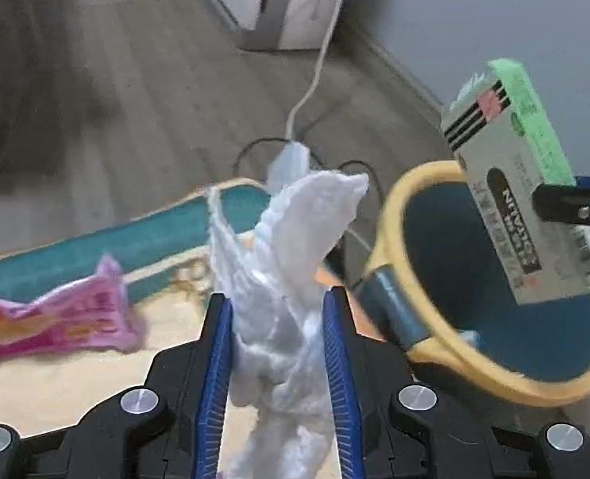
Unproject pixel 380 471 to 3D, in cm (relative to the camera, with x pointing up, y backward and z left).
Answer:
(-3.7, -7.0, -1.3)

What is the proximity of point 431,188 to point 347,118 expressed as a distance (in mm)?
543

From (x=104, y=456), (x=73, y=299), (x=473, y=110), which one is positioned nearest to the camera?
(x=104, y=456)

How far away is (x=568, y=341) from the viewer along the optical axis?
0.43 m

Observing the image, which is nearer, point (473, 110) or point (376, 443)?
point (376, 443)

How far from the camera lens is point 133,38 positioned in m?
0.99

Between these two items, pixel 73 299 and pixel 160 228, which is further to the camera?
pixel 160 228

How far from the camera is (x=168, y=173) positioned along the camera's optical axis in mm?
743

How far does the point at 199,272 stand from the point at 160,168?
1.465 ft

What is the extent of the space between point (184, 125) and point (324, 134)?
262 mm

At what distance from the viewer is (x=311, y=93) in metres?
0.99

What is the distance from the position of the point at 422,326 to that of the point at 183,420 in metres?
0.27

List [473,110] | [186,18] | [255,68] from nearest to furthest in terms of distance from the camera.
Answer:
[473,110] → [255,68] → [186,18]

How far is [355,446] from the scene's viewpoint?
76mm

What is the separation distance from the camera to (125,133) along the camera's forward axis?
0.78m

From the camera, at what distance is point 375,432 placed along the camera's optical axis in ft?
0.26

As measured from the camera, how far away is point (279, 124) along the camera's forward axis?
2.933ft

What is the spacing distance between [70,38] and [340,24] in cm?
65.6

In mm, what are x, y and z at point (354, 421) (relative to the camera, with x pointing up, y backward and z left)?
(-32, -81, -10)

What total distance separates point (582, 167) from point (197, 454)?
0.80 m

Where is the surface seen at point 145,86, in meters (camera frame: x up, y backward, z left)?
(0.292, -0.878, 0.288)

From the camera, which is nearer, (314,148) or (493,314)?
(493,314)

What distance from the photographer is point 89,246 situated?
0.33m
